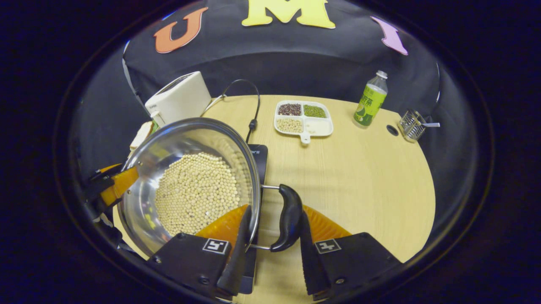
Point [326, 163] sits 28.8 centimeters from the camera.
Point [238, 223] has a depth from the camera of 10.1 centimeters.
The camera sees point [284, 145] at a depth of 32.5 centimeters.
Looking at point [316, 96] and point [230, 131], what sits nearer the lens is point [230, 131].
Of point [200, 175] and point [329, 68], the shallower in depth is point [200, 175].
